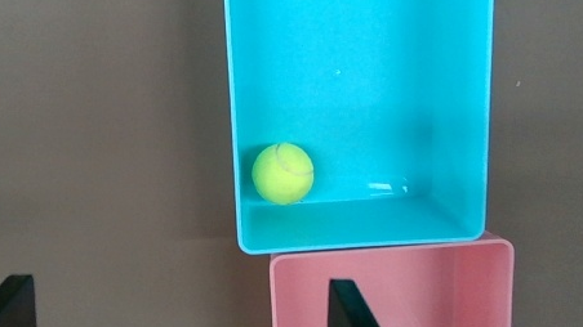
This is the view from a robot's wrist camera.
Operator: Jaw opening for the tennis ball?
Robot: 6.4cm.
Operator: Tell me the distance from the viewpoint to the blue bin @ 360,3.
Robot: 54.6cm.
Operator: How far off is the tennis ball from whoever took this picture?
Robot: 52.2cm.
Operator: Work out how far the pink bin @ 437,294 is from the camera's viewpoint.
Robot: 60.0cm.
